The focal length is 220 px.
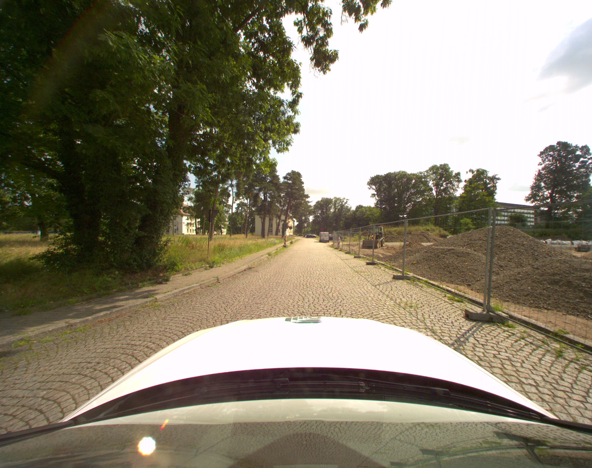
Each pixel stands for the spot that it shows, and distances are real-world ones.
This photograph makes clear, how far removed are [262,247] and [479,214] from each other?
217ft

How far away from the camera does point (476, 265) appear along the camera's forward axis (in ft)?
27.9

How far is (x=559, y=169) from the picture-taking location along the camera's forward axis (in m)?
48.3

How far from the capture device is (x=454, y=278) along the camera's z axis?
8380 mm

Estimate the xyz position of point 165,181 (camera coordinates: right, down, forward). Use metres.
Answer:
(-3.92, -1.46, 6.44)

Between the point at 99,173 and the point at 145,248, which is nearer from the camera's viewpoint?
the point at 99,173

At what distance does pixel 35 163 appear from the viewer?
20.6ft

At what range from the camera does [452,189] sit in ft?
255

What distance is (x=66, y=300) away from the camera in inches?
187

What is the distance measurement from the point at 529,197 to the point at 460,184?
22019mm

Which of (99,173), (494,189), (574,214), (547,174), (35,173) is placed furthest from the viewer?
(494,189)

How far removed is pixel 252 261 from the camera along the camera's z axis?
41.0 feet

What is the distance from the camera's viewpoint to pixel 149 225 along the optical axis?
25.5 ft

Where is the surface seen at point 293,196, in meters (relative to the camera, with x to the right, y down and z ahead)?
(-1.82, -9.98, 61.42)

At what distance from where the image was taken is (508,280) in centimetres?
676

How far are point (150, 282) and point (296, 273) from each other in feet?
15.4

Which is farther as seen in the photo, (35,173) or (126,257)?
(35,173)

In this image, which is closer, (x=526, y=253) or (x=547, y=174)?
(x=526, y=253)

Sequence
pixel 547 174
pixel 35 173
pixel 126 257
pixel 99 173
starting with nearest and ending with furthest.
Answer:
pixel 99 173
pixel 126 257
pixel 35 173
pixel 547 174

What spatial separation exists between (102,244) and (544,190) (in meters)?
76.6

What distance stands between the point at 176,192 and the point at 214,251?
5535 mm

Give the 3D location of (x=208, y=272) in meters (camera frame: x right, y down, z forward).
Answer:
(-3.61, 1.54, 8.73)

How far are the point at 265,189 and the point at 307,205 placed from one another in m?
16.8
